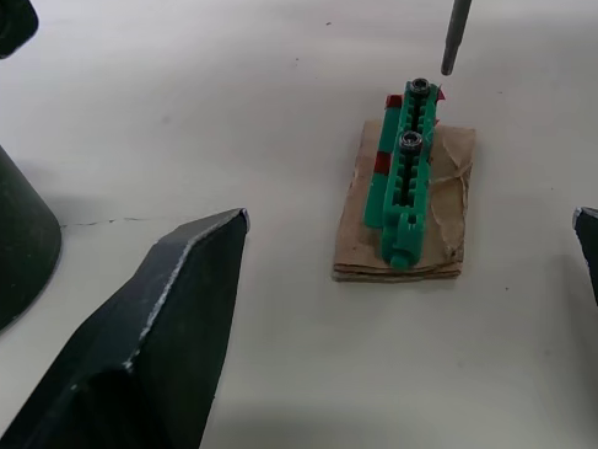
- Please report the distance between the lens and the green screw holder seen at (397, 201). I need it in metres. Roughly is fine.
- 0.10 metres
